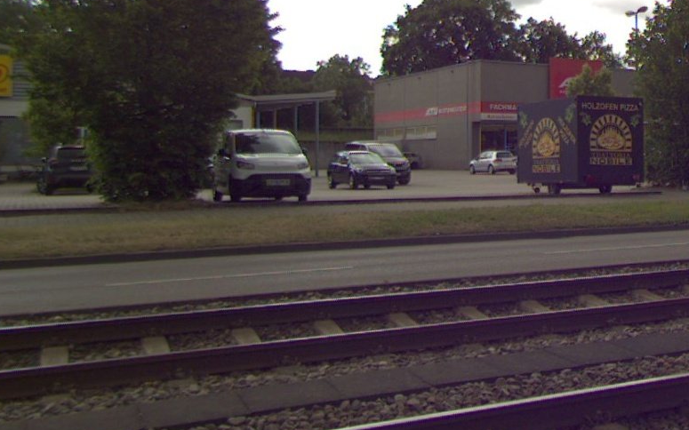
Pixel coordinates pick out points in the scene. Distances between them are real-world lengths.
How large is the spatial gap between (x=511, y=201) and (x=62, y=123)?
22.3 meters

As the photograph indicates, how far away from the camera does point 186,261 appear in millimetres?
13273

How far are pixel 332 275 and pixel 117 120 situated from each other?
525 inches

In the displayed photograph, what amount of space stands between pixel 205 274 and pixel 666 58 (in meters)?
18.5

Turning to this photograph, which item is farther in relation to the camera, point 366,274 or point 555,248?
point 555,248

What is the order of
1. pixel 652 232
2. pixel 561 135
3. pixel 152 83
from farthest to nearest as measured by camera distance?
pixel 561 135
pixel 152 83
pixel 652 232

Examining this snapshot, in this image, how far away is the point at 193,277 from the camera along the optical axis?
11.4 metres

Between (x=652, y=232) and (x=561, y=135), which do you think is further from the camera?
(x=561, y=135)

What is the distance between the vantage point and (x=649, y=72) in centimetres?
2660

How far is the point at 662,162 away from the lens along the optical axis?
27.3m

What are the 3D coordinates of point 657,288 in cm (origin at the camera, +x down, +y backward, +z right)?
(75, -860, 316)

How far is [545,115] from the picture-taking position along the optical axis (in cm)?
2489

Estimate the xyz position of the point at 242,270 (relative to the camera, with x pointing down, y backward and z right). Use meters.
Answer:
(0.66, -11.84, -1.22)

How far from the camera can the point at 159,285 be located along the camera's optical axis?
10.5 metres

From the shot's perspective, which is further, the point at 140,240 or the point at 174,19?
the point at 174,19

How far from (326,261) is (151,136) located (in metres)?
9.46

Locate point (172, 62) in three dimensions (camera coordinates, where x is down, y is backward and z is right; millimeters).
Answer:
(-3032, -19032, -3392)

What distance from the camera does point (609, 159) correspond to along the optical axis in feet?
77.7

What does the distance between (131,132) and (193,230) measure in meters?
5.78

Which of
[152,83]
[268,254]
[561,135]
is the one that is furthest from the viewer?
[561,135]

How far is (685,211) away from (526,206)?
3574 mm

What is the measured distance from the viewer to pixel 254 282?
10.4 metres

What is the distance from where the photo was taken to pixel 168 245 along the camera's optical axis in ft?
49.1
